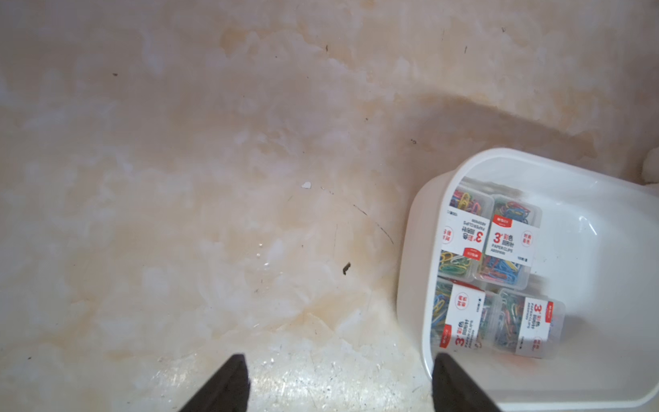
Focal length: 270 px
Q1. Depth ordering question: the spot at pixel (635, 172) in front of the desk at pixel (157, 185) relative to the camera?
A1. nope

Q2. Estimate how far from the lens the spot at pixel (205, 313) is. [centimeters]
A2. 19.6 cm

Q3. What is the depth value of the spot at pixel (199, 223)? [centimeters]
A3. 19.6 cm

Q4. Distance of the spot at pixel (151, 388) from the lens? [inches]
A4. 7.4 in

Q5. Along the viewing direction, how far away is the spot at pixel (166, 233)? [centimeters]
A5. 19.1 cm

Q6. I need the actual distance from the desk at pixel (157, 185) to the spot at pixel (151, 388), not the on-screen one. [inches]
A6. 5.2 in

